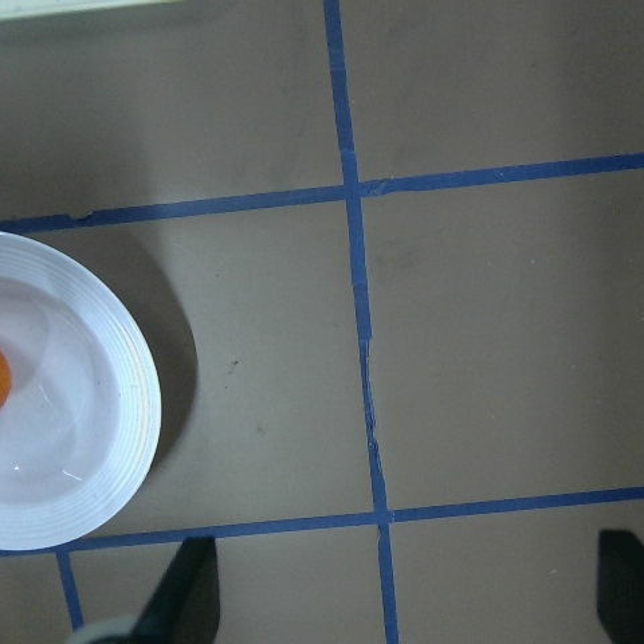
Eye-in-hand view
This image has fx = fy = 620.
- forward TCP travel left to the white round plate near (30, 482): 11 inches
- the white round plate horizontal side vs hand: Left
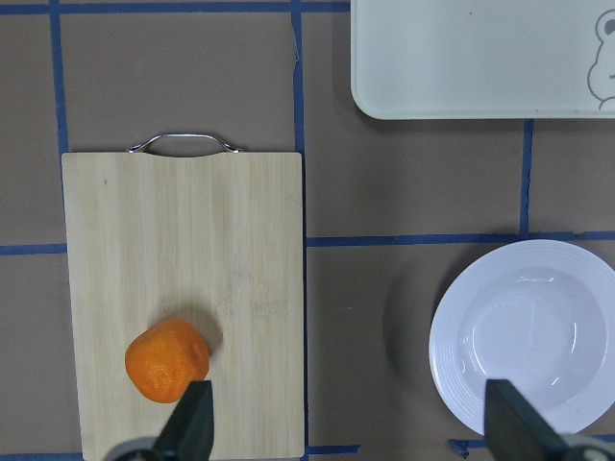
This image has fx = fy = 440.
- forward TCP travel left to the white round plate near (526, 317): 13 inches
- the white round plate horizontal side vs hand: Right
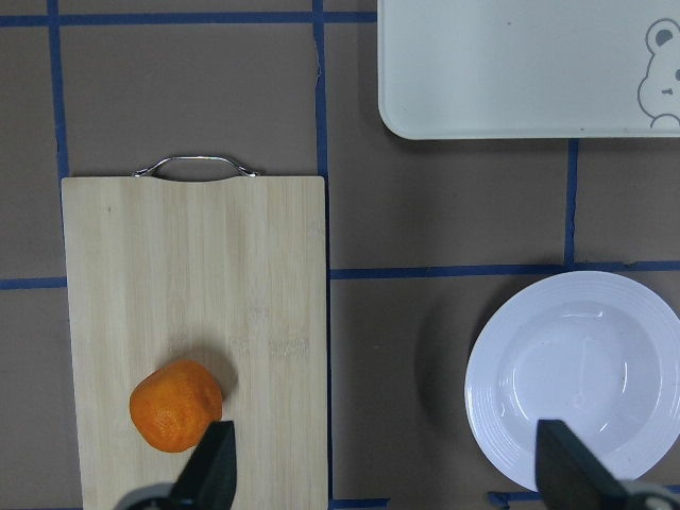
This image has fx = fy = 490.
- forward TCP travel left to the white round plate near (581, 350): 13 inches
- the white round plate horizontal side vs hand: Right
